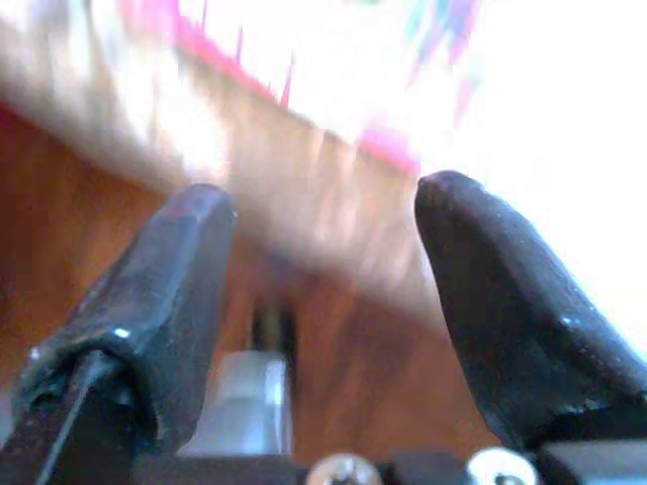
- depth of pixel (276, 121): 25.5 centimeters.
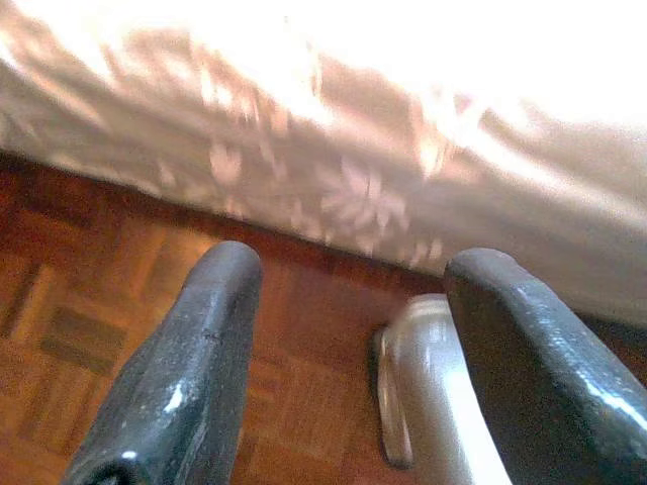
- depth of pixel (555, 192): 25.1 centimeters.
